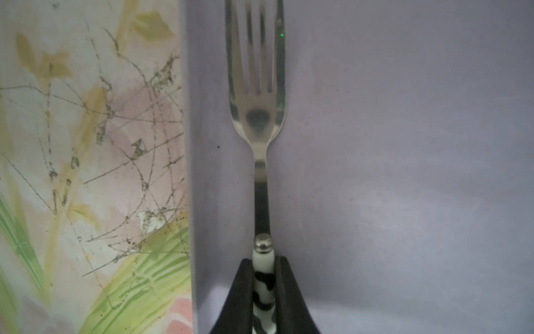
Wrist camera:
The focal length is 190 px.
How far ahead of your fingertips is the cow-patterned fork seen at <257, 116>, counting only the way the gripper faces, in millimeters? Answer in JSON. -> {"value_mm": 18}
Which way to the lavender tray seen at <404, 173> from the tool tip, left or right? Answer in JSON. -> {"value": "right"}
